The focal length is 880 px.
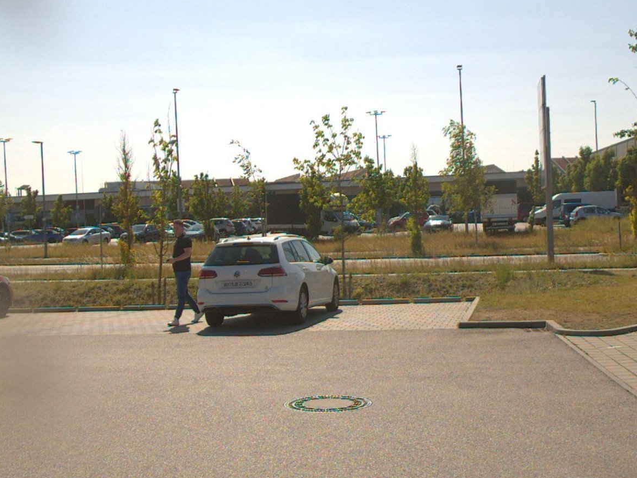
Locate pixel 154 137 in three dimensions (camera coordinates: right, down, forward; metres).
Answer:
(-4.60, -2.73, 24.92)

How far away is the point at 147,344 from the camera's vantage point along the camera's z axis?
12.7m

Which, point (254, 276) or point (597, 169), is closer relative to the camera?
point (254, 276)

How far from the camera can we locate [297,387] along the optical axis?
8.55m

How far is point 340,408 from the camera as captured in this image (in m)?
7.64

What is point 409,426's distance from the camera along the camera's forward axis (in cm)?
684

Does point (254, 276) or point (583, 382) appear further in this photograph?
point (254, 276)

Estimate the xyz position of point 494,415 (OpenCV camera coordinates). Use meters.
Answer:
(1.42, 1.35, 7.12)

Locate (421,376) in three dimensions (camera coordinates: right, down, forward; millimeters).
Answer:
(1044, 1331, 8983)

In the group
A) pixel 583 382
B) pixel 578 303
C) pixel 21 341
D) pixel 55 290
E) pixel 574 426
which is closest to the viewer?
pixel 574 426

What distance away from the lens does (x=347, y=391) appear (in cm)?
835

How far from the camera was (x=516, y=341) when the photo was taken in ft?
37.5

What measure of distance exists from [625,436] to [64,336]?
410 inches

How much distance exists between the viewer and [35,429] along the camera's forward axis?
22.9ft

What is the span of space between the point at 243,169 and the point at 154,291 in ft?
100

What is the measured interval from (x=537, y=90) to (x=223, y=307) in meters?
20.2

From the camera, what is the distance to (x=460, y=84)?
57.7 m

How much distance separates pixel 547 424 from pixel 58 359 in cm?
675

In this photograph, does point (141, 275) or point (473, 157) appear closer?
point (141, 275)

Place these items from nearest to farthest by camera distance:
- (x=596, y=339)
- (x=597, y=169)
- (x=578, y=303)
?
(x=596, y=339), (x=578, y=303), (x=597, y=169)

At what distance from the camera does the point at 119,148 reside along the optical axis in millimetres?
33960

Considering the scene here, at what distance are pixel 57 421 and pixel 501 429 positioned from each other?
140 inches

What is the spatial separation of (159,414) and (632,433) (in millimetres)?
3773
